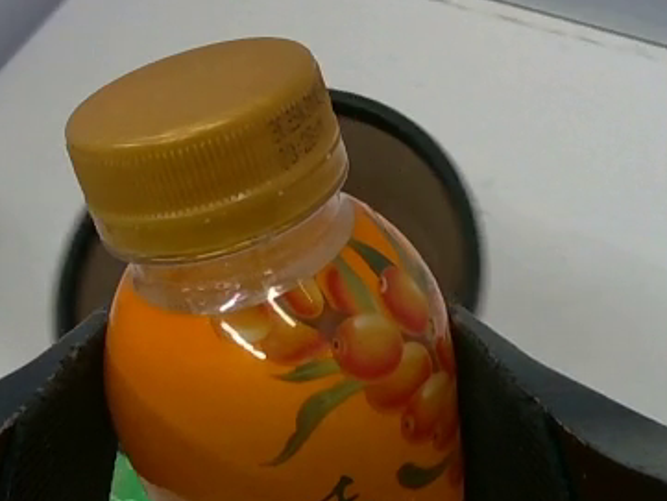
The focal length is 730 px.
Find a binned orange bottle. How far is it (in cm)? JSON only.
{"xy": [278, 361], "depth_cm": 10.3}
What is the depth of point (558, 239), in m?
0.55
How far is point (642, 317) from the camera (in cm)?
50.5
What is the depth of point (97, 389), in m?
0.12
